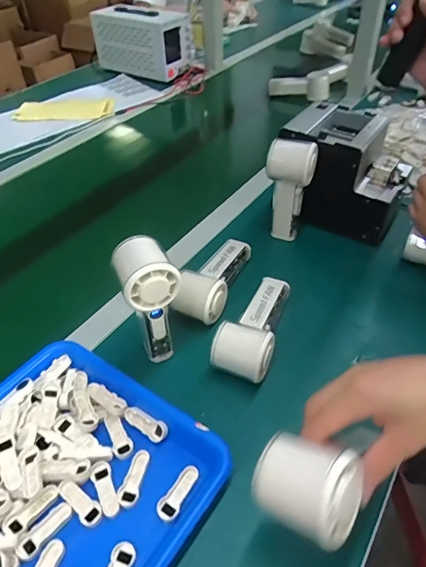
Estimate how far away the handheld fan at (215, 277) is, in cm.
56.8
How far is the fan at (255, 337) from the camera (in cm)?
50.4
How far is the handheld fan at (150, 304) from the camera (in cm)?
46.0
